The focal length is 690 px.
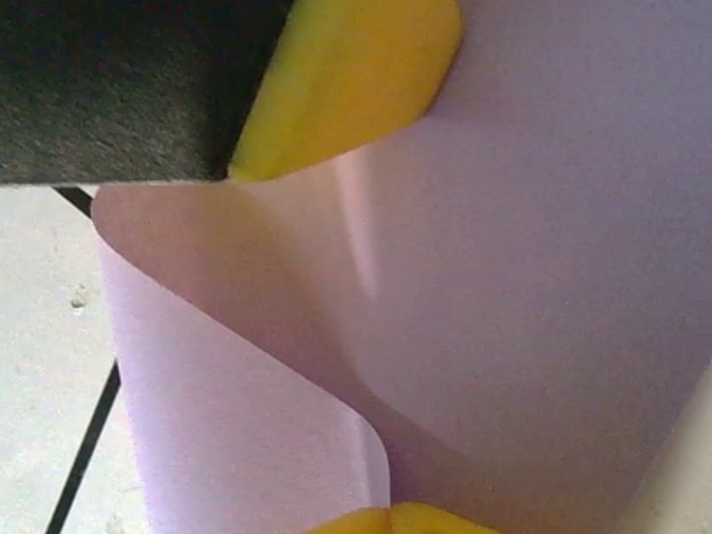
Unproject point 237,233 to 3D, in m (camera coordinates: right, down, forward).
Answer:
(-0.020, -0.006, 0.119)

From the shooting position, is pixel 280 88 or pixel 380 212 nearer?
pixel 280 88

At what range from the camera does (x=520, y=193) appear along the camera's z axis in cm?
9.2

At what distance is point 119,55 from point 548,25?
0.057 metres

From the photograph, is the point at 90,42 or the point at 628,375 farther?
the point at 628,375

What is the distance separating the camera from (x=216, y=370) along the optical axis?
0.119m

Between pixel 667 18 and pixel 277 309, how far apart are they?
69 millimetres

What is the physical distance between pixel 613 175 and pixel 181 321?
0.077 metres

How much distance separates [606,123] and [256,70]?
0.149 ft

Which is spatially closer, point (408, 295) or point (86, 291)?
point (408, 295)

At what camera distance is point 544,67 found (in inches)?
3.59

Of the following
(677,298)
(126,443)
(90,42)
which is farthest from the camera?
(126,443)

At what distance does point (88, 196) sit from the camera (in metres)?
0.142

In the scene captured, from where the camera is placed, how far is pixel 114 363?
0.134 m

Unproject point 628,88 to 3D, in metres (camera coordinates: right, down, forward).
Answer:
(0.034, -0.022, 0.085)

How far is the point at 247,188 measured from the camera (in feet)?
0.388

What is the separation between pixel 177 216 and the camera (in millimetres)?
127

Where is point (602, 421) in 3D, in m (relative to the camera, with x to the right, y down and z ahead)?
(0.031, 0.019, 0.084)

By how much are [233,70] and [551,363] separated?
5.3cm

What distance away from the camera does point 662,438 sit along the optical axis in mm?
80

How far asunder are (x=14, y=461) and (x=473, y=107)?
12.4cm

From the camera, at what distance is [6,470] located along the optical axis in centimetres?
15.2

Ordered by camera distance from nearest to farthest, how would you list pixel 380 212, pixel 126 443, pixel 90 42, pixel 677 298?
1. pixel 90 42
2. pixel 677 298
3. pixel 380 212
4. pixel 126 443
